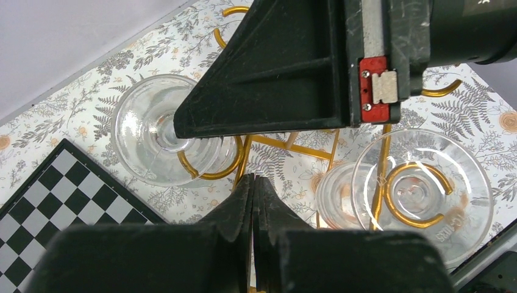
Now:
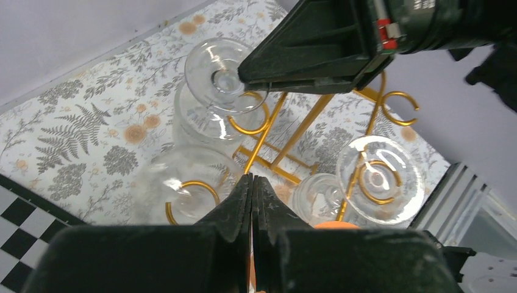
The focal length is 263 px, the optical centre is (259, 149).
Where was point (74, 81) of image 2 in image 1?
[126, 51]
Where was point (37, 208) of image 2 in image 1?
[91, 172]
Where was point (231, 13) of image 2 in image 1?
out of view
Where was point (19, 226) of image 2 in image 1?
[77, 187]
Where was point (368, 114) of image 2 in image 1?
[453, 93]
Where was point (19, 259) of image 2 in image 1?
[77, 215]
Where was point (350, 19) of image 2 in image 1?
moved
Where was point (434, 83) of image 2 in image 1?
out of view
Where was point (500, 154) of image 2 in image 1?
out of view
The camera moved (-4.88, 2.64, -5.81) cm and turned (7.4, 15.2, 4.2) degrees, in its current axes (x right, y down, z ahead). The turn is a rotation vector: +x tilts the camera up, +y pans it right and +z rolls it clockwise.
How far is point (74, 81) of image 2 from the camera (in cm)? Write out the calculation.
Same point in image 1: (126, 51)
Lens distortion: small
With the camera's turn undone = (126, 51) rotated by (-7.4, -15.2, -4.2) degrees = (23, 87)
Shift in x = 23 − 74 = -51 px
Pixels from centre = 23 − 259 = -236 px
Depth = (focal length × move right − pixels from centre × move ahead) ÷ shift = (263 × (-4.88) − (-236) × (-5.81)) ÷ (-51) = (-1283.44 − 1371.16) ÷ (-51) = -2654.6 ÷ (-51) = 52.1 cm
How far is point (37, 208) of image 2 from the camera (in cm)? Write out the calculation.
Same point in image 1: (91, 172)
Lens distortion: small
With the camera's turn undone = (91, 172) rotated by (-7.4, -15.2, -4.2) degrees = (-33, 237)
Shift in x = -33 − 37 = -70 px
Pixels from centre = -33 − 259 = -292 px
Depth = (focal length × move right − pixels from centre × move ahead) ÷ shift = (263 × (-4.88) − (-292) × (-5.81)) ÷ (-70) = (-1283.44 − 1696.52) ÷ (-70) = -2979.96 ÷ (-70) = 42.6 cm
